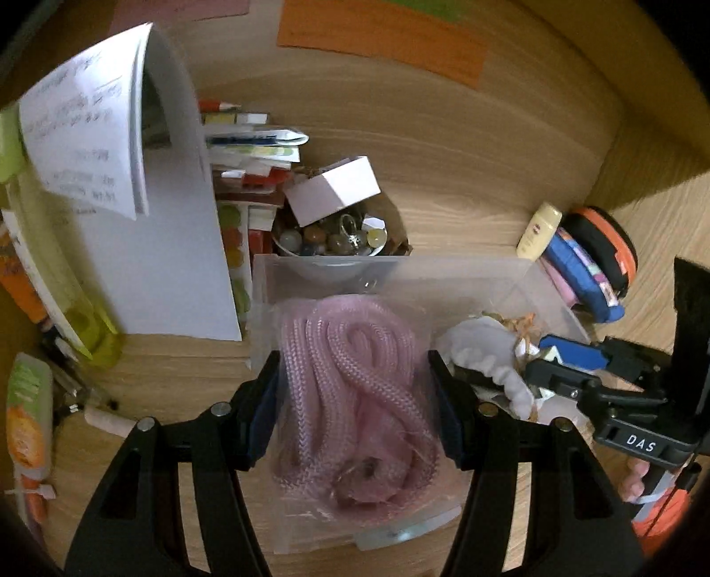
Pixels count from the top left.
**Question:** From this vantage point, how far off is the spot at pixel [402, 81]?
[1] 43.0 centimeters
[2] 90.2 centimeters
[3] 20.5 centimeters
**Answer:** 3

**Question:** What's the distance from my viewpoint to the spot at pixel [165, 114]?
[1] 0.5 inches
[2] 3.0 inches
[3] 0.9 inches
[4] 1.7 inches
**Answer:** 2

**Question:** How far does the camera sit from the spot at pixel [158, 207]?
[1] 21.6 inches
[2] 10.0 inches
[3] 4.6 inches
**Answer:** 3

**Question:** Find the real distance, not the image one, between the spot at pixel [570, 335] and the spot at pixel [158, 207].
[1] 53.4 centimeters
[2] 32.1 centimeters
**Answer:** 2

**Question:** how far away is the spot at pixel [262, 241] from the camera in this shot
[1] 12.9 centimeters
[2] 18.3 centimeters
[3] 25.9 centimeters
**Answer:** 2

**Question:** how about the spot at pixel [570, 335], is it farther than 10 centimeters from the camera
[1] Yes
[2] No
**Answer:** 1

